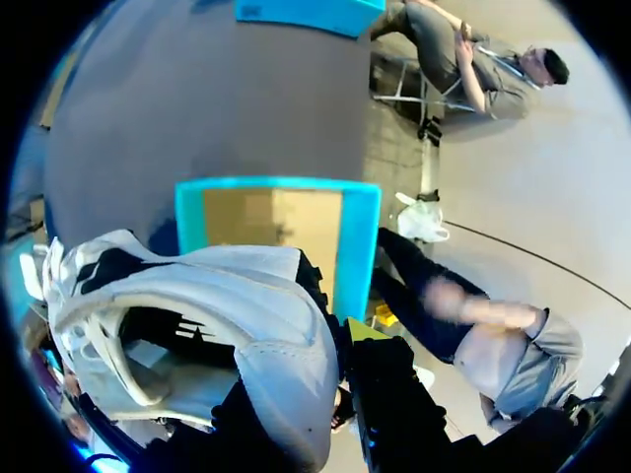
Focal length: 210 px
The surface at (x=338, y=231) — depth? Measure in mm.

460 mm

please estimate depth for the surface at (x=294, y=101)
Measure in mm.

347 mm

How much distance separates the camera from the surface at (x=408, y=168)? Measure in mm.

1409 mm

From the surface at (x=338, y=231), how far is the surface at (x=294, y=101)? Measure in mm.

297 mm

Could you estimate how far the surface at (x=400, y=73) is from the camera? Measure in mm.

1129 mm

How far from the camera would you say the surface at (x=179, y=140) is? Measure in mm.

289 mm

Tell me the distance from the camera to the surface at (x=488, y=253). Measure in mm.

1025 mm

